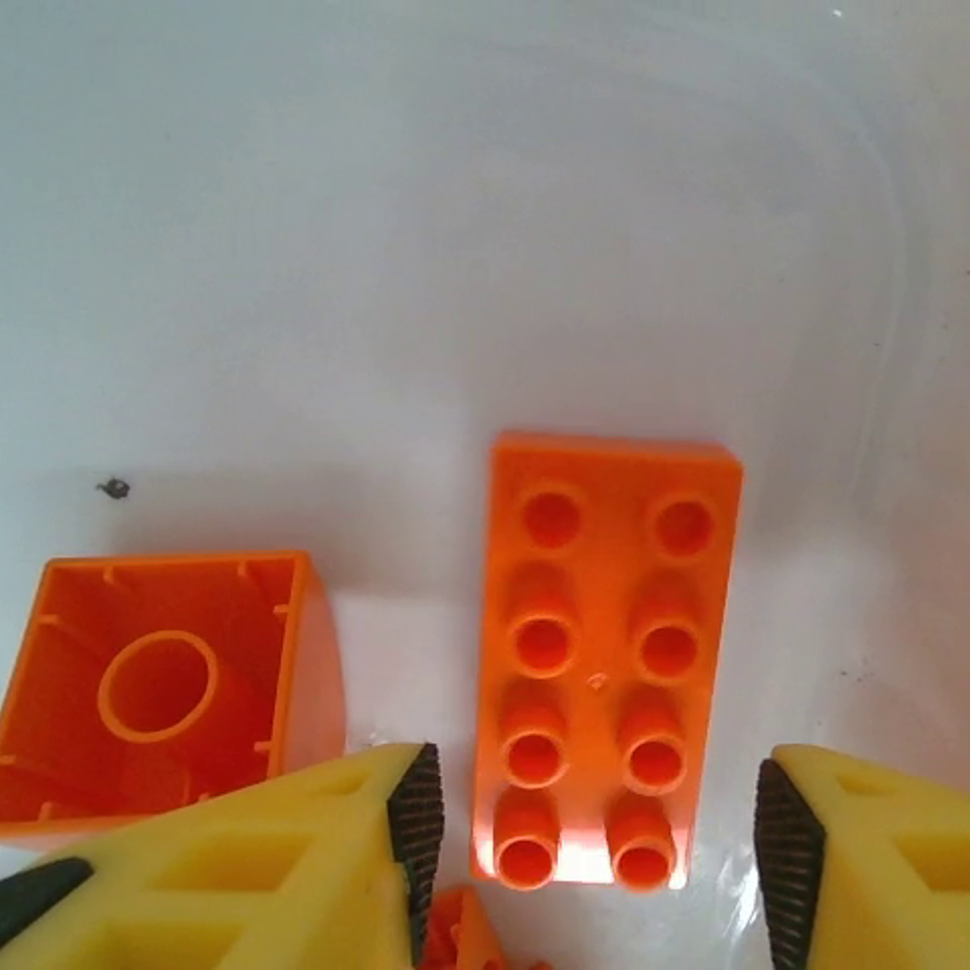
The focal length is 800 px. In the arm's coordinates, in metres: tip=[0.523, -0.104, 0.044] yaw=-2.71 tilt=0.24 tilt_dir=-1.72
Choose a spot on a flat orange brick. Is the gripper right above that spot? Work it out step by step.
Flat orange brick: at (603, 655)
Spot straight below the gripper: (588, 731)
Offset right in the picture ≈ 0.003 m
Offset up in the picture ≈ 0.011 m
Picture right, in the arm's axes = (cos(yaw), sin(yaw)) = (cos(-2.71), sin(-2.71)) = (-0.908, -0.418)
Picture up, in the arm's axes = (-sin(yaw), cos(yaw)) = (0.418, -0.908)
Move = offset right × picture right + offset up × picture up = 0.003 × (-0.908, -0.418) + 0.011 × (0.418, -0.908) = (0.002, -0.011) m
Goal = tip + move = (0.523, -0.104) + (0.002, -0.011) = (0.525, -0.115) m
Distance to move = √(0.002² + (-0.011)²) = 0.011 m
Lined up (within 0.02 m)? 0.011 < 0.02, so yes
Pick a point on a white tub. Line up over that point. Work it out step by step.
White tub: at (560, 243)
Spot straight below the gripper: (588, 731)
Offset right in the picture ≈ 0.000 m
Offset up in the picture ≈ 0.062 m
Picture right, in the arm's axes = (cos(yaw), sin(yaw)) = (cos(-2.71), sin(-2.71)) = (-0.908, -0.418)
Picture up, in the arm's axes = (-sin(yaw), cos(yaw)) = (0.418, -0.908)
Move = offset right × picture right + offset up × picture up = 0.000 × (-0.908, -0.418) + 0.062 × (0.418, -0.908) = (0.026, -0.056) m
Goal = tip + move = (0.523, -0.104) + (0.026, -0.056) = (0.549, -0.160) m
Distance to move = √(0.026² + (-0.056)²) = 0.062 m
Lined up before moving (within 0.02 m)? 0.062 ≥ 0.02, so no
